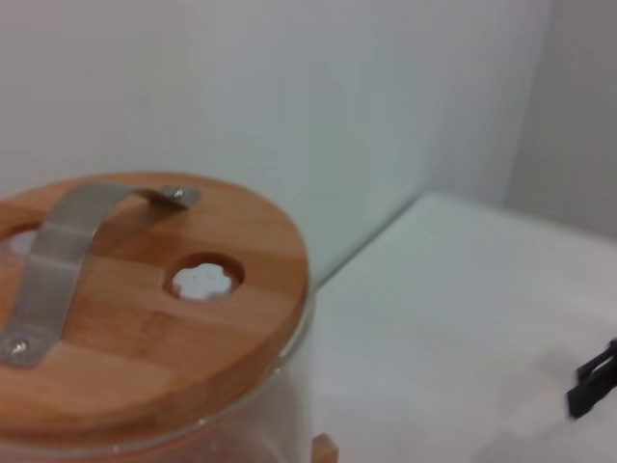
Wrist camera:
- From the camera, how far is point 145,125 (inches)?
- 15.8 inches
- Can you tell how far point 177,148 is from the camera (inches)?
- 17.0 inches
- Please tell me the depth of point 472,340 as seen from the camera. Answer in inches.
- 24.7 inches
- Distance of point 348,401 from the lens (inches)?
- 21.9 inches
